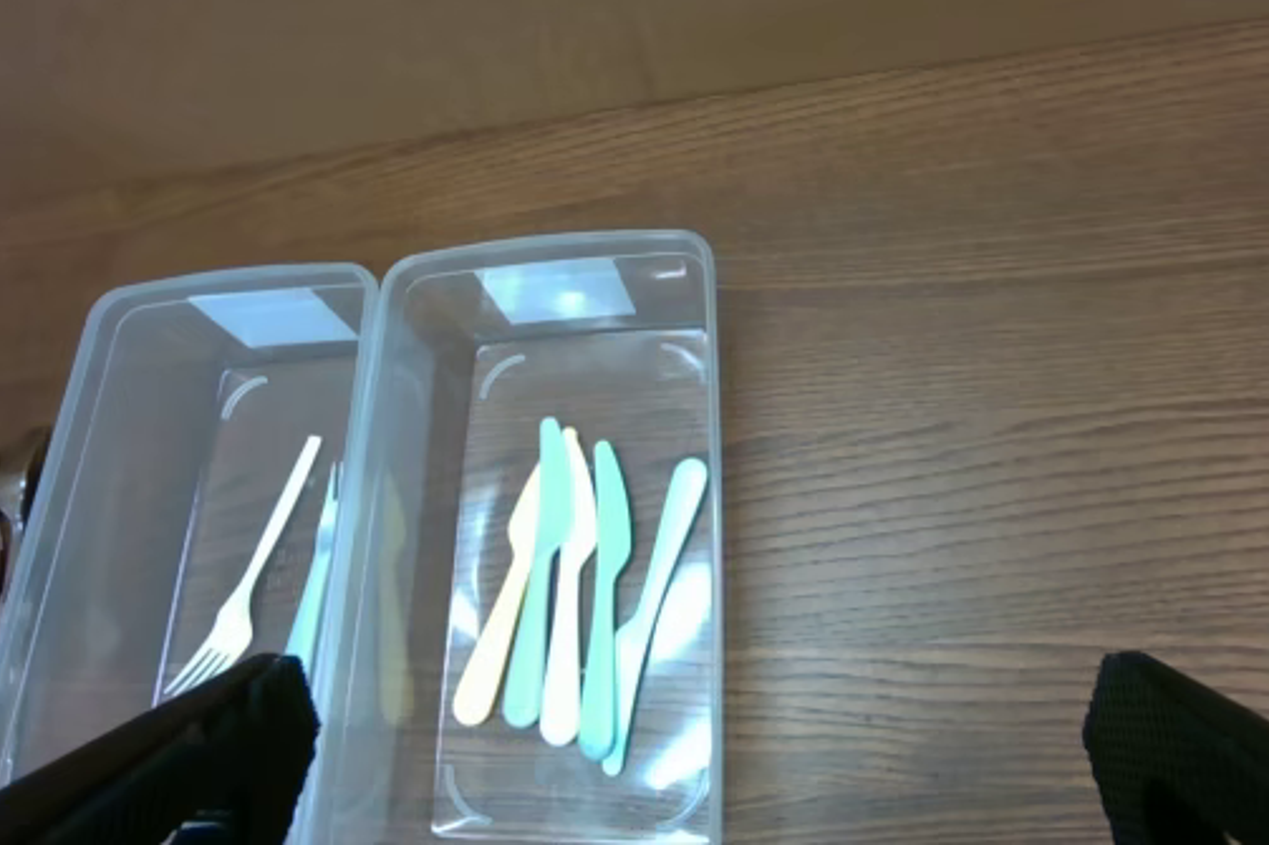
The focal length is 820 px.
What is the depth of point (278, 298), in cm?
48.7
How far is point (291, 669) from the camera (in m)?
0.093
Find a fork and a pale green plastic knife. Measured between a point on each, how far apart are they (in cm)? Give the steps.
Fork: at (228, 641), depth ~ 49.4 cm
Pale green plastic knife: at (526, 672), depth ~ 45.2 cm
Gap across the image ~ 19.0 cm
Depth gap = 49.4 - 45.2 = 4.2 cm
Distance = sqrt(gap across the image**2 + depth gap**2) = sqrt(19.0**2 + 4.2**2) = 19.5 cm
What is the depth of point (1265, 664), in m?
0.401
